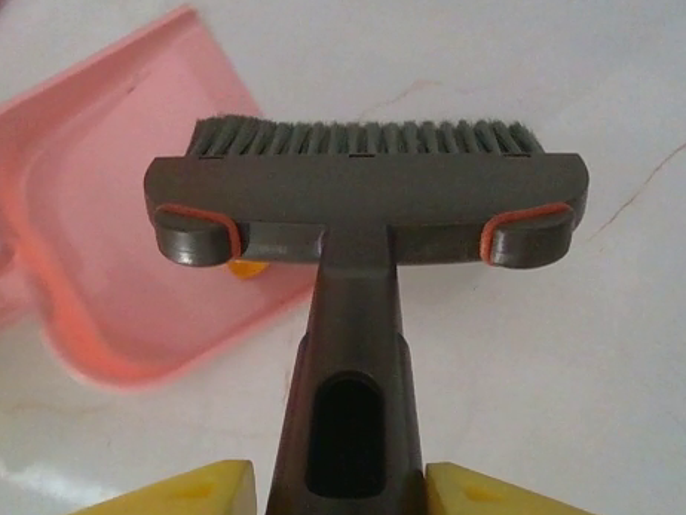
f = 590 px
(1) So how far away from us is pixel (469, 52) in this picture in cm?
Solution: Around 26.9 cm.
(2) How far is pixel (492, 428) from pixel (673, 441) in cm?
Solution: Around 7.6 cm.
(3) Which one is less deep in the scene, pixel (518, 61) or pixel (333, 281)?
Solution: Pixel (333, 281).
